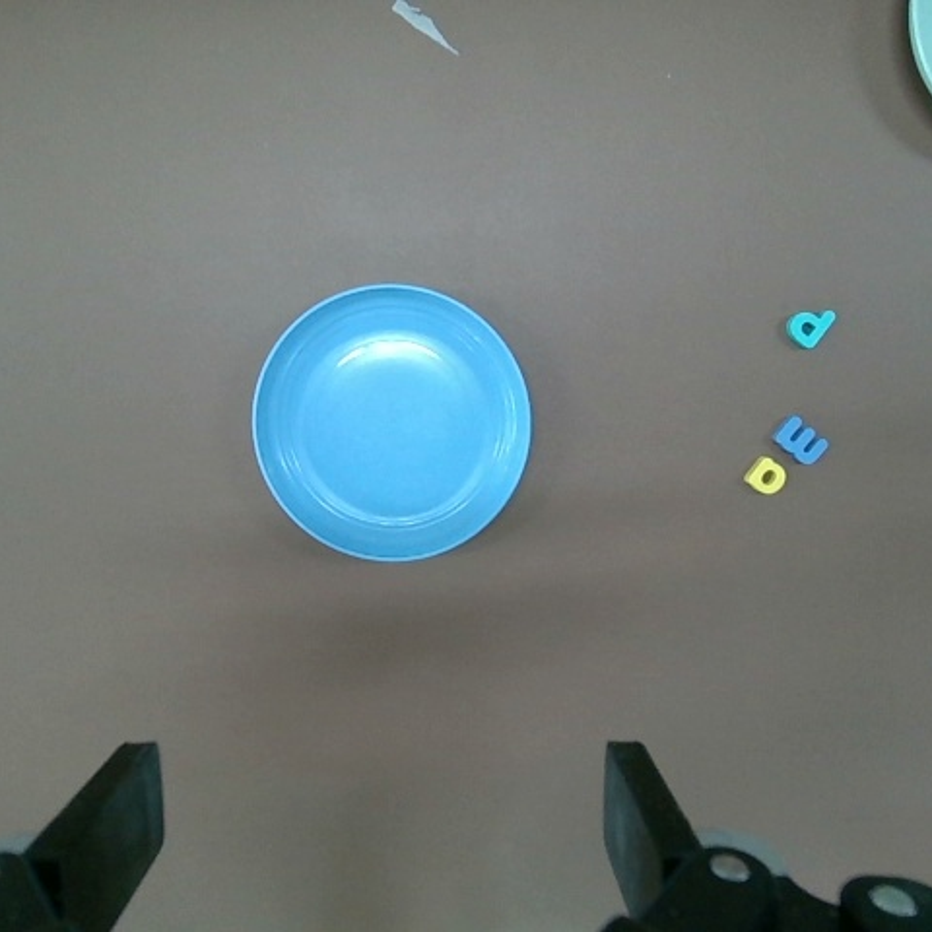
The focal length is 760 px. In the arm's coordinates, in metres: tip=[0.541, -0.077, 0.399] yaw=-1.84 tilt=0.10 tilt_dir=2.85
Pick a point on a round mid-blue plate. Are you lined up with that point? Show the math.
Round mid-blue plate: at (391, 397)
Spot straight below the gripper: (420, 457)
Gap right in the picture ≈ -0.020 m
Gap up in the picture ≈ 0.044 m
Picture right, in the arm's axes = (cos(yaw), sin(yaw)) = (cos(-1.84), sin(-1.84)) = (-0.266, -0.964)
Picture up, in the arm's axes = (-sin(yaw), cos(yaw)) = (0.964, -0.266)
Move = gap right · picture right + gap up · picture up = -0.020 · (-0.266, -0.964) + 0.044 · (0.964, -0.266) = (0.048, 0.008) m
Target = tip + move = (0.541, -0.077) + (0.048, 0.008) = (0.589, -0.069) m
Distance to move = √(0.048² + 0.008²) = 0.049 m
Lined up (within 0.02 m)? 0.049 ≥ 0.02, so no
